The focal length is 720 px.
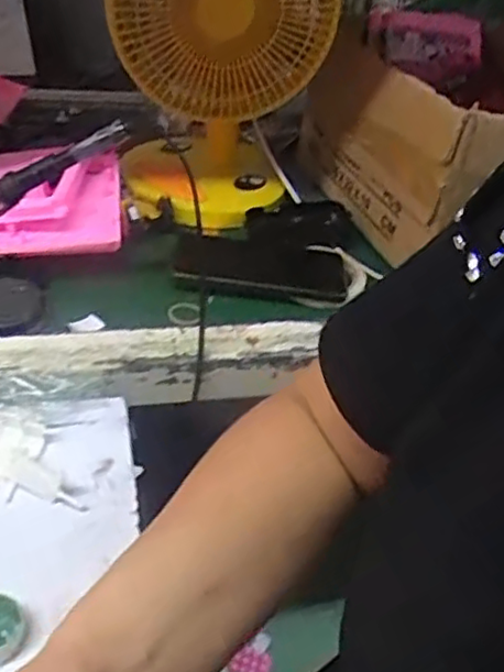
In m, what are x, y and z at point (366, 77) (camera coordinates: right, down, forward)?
(0.144, -0.323, 0.882)

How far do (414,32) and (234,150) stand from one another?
0.817 feet

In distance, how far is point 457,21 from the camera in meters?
0.840

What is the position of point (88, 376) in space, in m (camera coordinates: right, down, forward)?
(-0.127, 0.032, 0.557)

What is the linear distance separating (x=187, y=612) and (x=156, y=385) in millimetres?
287

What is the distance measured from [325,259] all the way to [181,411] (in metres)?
0.240

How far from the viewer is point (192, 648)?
0.308 metres

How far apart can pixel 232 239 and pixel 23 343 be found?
26.0 cm

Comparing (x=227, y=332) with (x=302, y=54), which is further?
(x=302, y=54)

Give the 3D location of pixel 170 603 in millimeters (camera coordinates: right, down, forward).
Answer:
(-35, 113, 311)

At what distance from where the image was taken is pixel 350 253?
0.739 metres

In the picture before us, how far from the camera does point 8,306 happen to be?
1.977 feet

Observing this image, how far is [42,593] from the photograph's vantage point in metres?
0.432

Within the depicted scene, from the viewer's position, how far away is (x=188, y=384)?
0.592m

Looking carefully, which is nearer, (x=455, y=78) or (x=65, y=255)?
(x=65, y=255)

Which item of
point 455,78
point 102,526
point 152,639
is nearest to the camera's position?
point 152,639

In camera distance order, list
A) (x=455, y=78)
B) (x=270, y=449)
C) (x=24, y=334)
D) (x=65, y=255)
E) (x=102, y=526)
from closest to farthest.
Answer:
(x=270, y=449) < (x=102, y=526) < (x=24, y=334) < (x=65, y=255) < (x=455, y=78)

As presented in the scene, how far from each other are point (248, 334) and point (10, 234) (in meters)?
0.246

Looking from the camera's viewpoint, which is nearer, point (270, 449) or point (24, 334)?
point (270, 449)

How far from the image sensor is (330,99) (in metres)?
0.888

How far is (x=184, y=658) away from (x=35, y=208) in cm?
48.0

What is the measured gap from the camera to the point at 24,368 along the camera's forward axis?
547 mm

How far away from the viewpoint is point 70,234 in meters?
0.679
